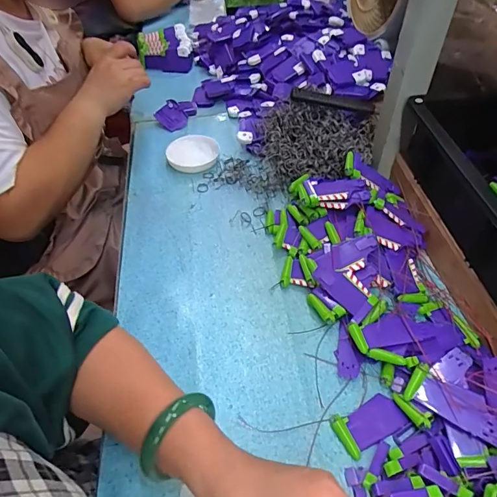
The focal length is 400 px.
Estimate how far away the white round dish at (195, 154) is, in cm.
70.8
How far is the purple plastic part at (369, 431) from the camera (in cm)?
40.5
